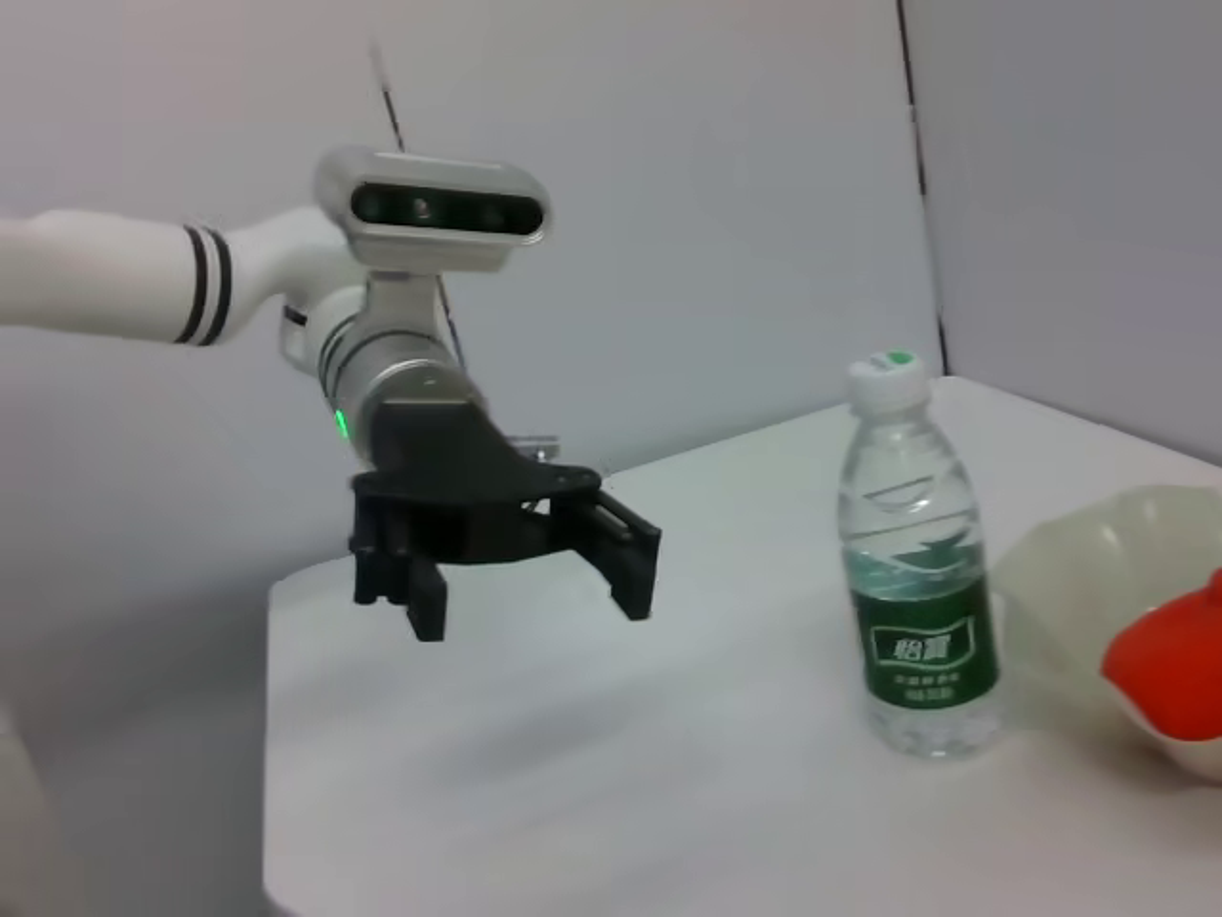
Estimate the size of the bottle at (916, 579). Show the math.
Actual size ~ 18.0 cm
Opposite edges: (887, 354), (940, 758)
Size in the image = sqrt((940 - 887)**2 + (758 - 354)**2) = 407 px
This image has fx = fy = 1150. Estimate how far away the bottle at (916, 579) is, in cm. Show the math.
Depth = focal length * actual size / size in the image = 1150 * 18.0 / 407 = 50.9 cm
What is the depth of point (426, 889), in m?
0.502
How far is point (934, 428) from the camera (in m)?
0.484
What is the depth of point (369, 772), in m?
0.598
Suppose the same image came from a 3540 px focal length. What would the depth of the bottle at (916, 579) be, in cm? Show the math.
Depth = focal length * actual size / size in the image = 3540 * 18.0 / 407 = 156.6 cm
